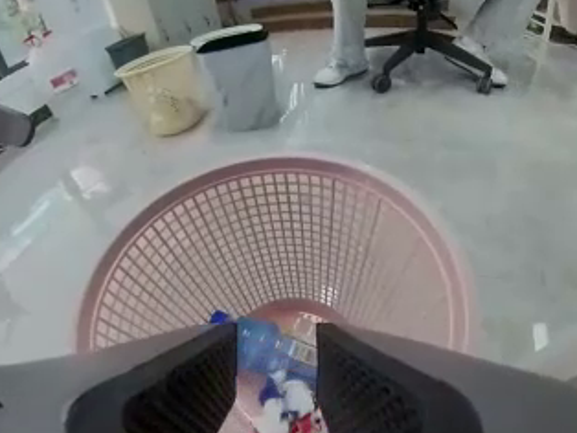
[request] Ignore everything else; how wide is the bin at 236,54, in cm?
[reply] Around 17.6 centimeters
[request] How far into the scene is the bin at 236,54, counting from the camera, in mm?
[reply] Around 679 millimeters
